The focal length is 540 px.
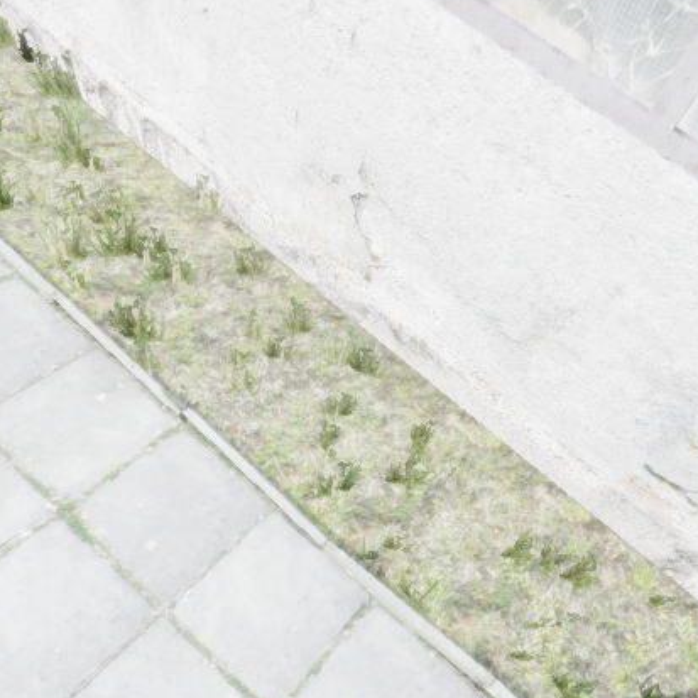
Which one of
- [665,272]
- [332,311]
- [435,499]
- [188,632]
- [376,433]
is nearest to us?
[665,272]

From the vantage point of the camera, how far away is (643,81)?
699 centimetres

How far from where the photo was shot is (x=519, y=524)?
4212 mm

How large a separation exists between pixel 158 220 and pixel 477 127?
3485mm

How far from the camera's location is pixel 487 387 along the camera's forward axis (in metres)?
4.44

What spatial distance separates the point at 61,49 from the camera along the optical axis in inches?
246

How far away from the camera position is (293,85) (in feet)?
13.8

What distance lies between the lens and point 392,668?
3.47m

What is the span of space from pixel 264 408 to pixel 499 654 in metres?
2.65

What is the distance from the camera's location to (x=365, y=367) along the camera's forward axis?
4830 mm

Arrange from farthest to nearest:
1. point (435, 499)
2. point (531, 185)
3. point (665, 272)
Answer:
1. point (435, 499)
2. point (531, 185)
3. point (665, 272)

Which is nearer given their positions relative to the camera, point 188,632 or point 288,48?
point 188,632

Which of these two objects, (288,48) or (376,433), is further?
(376,433)

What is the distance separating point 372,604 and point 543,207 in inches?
114

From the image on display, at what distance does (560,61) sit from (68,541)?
4.14m

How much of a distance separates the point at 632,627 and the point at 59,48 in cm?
761

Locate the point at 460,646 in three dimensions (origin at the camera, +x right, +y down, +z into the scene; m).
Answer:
(0.80, 2.15, 3.59)

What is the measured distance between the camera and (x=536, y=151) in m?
3.10

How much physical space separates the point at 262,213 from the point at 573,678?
4.73m

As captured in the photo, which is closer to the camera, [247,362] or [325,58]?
[325,58]

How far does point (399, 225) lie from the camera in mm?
4178

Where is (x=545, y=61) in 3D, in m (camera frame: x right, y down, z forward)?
(1.02, -1.45, 2.87)

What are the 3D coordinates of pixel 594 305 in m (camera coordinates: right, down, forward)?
(1.56, -0.27, 3.32)
